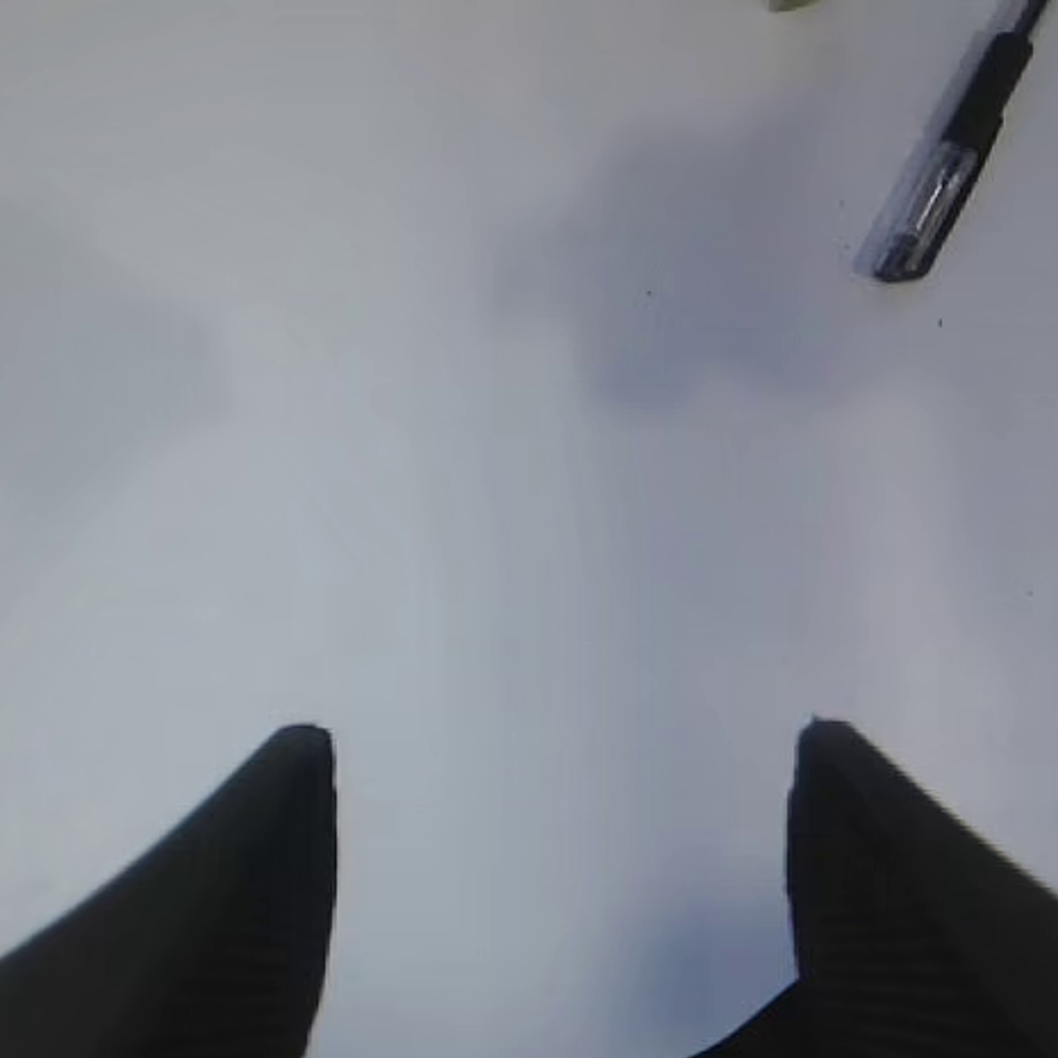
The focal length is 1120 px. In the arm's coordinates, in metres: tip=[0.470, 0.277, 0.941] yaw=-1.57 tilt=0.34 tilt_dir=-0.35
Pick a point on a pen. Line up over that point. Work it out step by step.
Pen: pixel (949, 160)
Going straight down, the gripper lands at: (473, 602)
Offset right in the picture: about 0.118 m
Offset up in the picture: about 0.113 m
Picture right, in the arm's axes = (cos(yaw), sin(yaw)) = (cos(-1.57), sin(-1.57)) = (0.001, -1.000)
Picture up, in the arm's axes = (-sin(yaw), cos(yaw)) = (1.000, 0.001)
Move = offset right * picture right + offset up * picture up = 0.118 * (0.001, -1.000) + 0.113 * (1.000, 0.001) = (0.113, -0.118) m
Target = tip + move = (0.470, 0.277) + (0.113, -0.118) = (0.583, 0.159) m
Length of the move = sqrt(0.113^2 + (-0.118)^2) = 0.163 m
Already lined up (within 0.02 m)? 0.163 >= 0.02, so no
